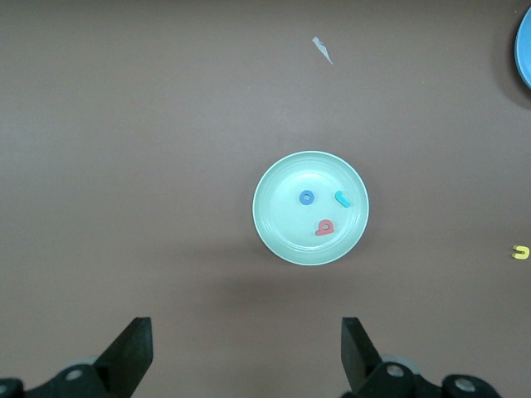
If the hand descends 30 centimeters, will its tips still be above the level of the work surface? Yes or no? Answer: Yes
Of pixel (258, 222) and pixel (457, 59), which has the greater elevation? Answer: It's pixel (258, 222).
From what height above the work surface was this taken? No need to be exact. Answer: The camera is at 57 centimeters.
